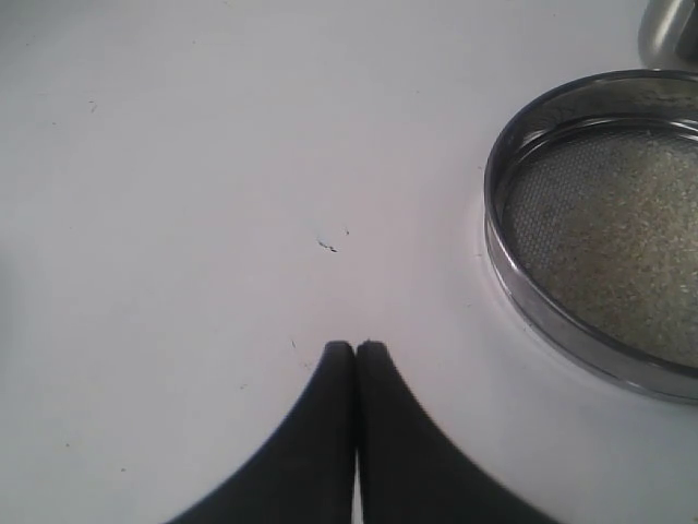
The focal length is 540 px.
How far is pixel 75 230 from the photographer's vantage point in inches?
14.83

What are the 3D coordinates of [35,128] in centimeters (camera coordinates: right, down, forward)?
(-26.0, -9.1, 45.2)

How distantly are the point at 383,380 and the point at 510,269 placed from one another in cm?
20.1

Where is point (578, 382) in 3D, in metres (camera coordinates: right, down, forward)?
(0.119, 0.074, 0.278)

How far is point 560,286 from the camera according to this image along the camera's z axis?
30.6 centimetres

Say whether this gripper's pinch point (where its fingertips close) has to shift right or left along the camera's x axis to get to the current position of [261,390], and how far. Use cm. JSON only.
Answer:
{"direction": "left", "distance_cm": 4.8}

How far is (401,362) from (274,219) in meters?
0.134

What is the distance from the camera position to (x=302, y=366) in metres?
0.298

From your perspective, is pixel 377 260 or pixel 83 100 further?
pixel 83 100

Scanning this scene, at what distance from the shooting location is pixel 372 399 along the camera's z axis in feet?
0.296

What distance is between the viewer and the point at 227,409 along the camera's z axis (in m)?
0.288

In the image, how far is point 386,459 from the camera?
7.3cm

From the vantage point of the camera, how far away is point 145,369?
0.307m

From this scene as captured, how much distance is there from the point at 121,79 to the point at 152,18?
0.326 feet

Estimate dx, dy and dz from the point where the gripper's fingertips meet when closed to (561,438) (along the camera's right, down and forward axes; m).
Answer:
(0.102, 0.065, 0.143)

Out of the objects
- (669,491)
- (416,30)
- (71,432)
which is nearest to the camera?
(669,491)

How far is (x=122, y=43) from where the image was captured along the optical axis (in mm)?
521

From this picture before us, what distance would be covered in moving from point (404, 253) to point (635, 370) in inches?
5.51

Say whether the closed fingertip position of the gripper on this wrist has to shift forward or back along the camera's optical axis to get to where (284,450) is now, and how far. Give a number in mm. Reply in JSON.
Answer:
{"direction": "back", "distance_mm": 44}

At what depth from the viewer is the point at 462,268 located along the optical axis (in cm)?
32.6

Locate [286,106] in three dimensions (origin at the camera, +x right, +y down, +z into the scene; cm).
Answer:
(-4.9, -10.7, 43.7)

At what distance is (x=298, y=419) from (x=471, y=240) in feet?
0.885

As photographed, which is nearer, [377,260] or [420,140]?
[377,260]

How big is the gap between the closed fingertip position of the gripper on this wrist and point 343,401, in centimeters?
3.1

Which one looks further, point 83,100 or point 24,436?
point 83,100

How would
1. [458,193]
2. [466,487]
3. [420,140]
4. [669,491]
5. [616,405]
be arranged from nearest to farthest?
1. [466,487]
2. [669,491]
3. [616,405]
4. [458,193]
5. [420,140]

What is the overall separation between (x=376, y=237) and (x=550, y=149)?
0.134 m
